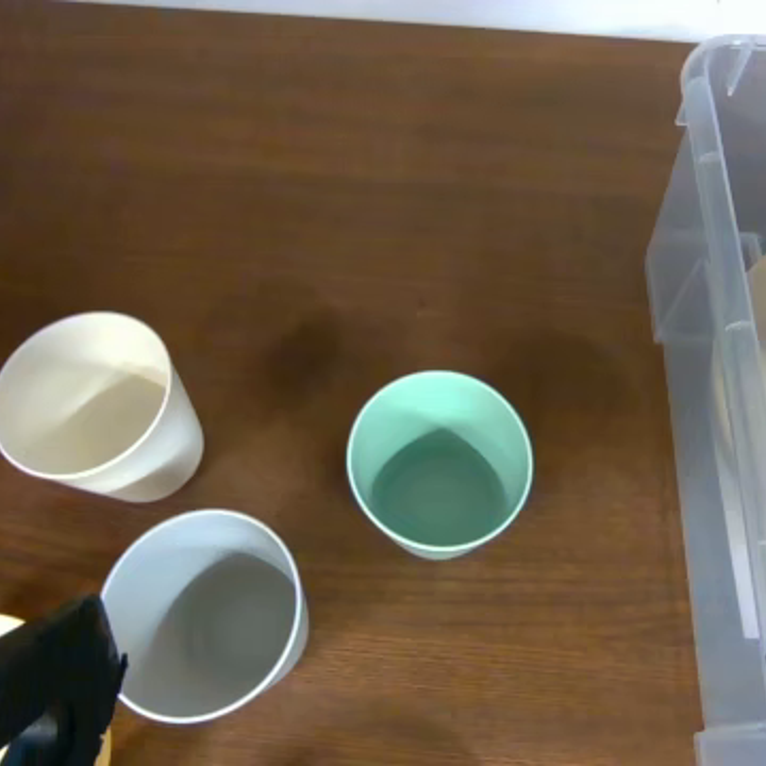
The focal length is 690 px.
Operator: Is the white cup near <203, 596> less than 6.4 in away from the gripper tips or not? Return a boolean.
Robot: False
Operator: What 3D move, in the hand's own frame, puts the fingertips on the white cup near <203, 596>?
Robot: Left by 4.8 in, down by 6.7 in, forward by 7.4 in
